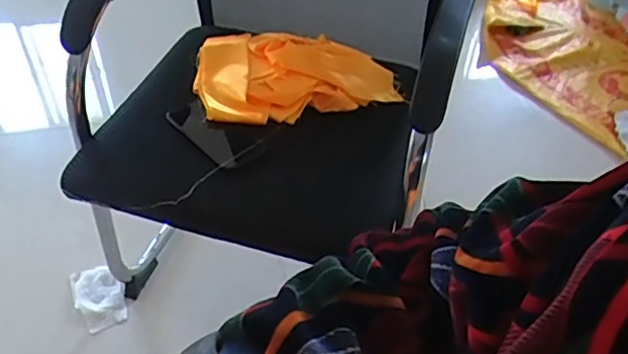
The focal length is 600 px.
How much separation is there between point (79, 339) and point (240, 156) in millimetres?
538

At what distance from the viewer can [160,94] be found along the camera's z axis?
92.6cm

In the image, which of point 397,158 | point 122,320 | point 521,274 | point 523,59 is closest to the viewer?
point 521,274

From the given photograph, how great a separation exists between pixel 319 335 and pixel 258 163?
1.771ft

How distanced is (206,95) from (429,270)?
661mm

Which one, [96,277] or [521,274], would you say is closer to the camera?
[521,274]

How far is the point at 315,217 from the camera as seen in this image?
81.9 cm

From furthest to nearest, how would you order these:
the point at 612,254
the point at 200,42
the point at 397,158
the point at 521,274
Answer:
the point at 200,42, the point at 397,158, the point at 521,274, the point at 612,254

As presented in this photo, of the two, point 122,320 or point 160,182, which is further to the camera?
point 122,320

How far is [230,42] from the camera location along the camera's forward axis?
101.7 centimetres

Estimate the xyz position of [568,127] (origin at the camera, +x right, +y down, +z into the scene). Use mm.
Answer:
(771, -148, 1812)

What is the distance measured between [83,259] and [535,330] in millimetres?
1151

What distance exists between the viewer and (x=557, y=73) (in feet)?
6.032

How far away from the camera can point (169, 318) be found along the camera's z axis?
117.1 cm

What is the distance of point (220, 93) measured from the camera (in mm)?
943

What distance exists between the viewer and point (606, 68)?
186.2 cm

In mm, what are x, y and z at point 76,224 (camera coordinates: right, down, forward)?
(-510, 101, 1285)

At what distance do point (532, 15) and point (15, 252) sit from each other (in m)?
1.880

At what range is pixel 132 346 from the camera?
1.144m

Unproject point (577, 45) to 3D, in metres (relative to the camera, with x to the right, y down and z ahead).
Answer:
(0.914, -0.458, 2.080)

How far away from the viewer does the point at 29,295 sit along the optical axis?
1169mm

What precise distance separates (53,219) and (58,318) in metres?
0.259
